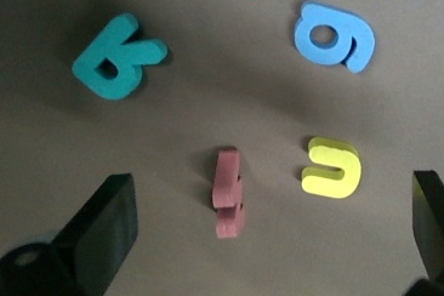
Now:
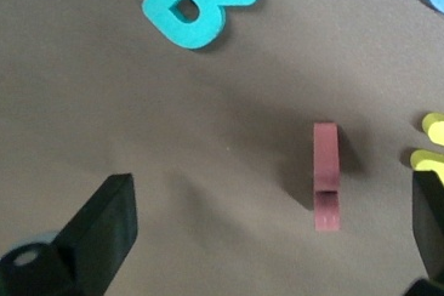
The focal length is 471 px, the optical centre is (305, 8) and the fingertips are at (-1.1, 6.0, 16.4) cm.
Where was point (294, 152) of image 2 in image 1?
[204, 175]
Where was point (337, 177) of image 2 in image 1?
[240, 194]
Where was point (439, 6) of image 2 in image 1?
[307, 56]
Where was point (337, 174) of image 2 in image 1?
[239, 191]
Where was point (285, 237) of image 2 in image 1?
[197, 243]
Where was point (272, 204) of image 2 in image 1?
[189, 217]
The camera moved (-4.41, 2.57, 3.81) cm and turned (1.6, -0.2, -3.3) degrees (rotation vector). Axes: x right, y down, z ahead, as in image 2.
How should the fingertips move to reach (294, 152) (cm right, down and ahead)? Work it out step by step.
Same point in image 1: (204, 175)
Lens distortion: small
Corrected for the turn = (204, 175) rotated by (-1.6, 0.2, 3.3) degrees = (195, 184)
Disparity in x = 195 - 294 = -99 px
Pixels from centre = 195 - 305 = -110 px
Depth = (focal length × move right - pixels from centre × move ahead) / disparity = (471 × (-4.41) - (-110) × 3.81) / (-99) = (-2077.11 - (-419.1)) / (-99) = -1658.01 / (-99) = 16.7 cm
Right of the camera = (x - centre x) × depth / focal length = (294 - 305) × 16.7 / 471 = -0.4 cm
Down from the camera = (y - centre y) × depth / focal length = (152 - 8) × 16.7 / 471 = 5.1 cm
Offset = (right, down, depth) - fingertips = (-0.4, 5.1, 16.7) - (-1.1, 6.0, 16.4) = (0.7, -0.9, 0.3) cm
Is that point where the fingertips would close? maybe
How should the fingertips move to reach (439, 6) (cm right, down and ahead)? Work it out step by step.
Same point in image 1: (307, 56)
Lens distortion: small
Corrected for the turn = (307, 56) rotated by (-1.6, 0.2, 3.3) degrees = (305, 69)
Disparity in x = 305 - 439 = -134 px
Pixels from centre = 305 - 305 = 0 px
Depth = (focal length × move right - pixels from centre × move ahead) / disparity = (471 × (-4.41) - 0 × 3.81) / (-134) = (-2077.11 - 0) / (-134) = -2077.11 / (-134) = 15.5 cm
Right of the camera = (x - centre x) × depth / focal length = (439 - 305) × 15.5 / 471 = 4.4 cm
Down from the camera = (y - centre y) × depth / focal length = (6 - 8) × 15.5 / 471 = -0.1 cm
Offset = (right, down, depth) - fingertips = (4.4, -0.1, 15.5) - (-1.1, 6.0, 16.4) = (5.5, -6.1, -0.9) cm
Is that point where the fingertips would close? no
